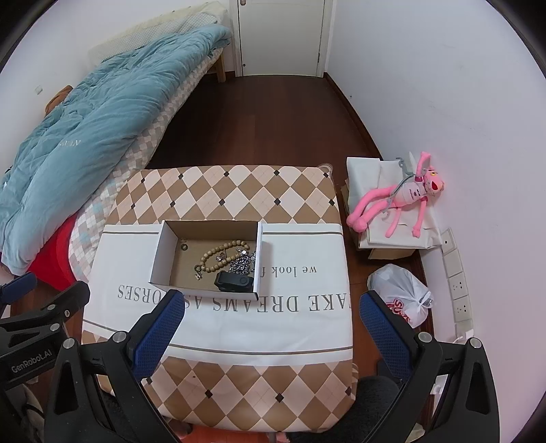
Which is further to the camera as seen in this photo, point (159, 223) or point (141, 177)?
point (141, 177)

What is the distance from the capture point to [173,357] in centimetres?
29.6

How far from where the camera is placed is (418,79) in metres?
0.559

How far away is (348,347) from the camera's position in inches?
12.26

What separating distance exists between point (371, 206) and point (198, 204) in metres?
0.601

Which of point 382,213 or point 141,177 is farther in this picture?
point 382,213

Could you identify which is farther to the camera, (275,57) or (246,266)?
(275,57)

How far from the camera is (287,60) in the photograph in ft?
5.309

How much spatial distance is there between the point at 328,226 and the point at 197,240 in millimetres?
265

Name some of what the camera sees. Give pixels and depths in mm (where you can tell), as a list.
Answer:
- plastic bag [402,296]: 616 mm
- wall sockets [457,282]
- pink plush toy [402,201]: 708 mm
- wooden bead bracelet [218,256]
- silver chain [242,262]
- small dark ring [184,245]

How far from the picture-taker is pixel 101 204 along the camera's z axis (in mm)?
431

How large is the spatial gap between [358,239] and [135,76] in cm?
136.9

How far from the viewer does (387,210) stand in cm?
74.8

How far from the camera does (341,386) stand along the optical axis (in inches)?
10.87

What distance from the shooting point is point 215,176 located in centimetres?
48.5

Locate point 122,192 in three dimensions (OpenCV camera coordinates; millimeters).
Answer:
(-411, -108, 469)

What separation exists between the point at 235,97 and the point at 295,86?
0.589 meters

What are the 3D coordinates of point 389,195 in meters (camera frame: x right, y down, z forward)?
(0.481, -0.148, 0.754)
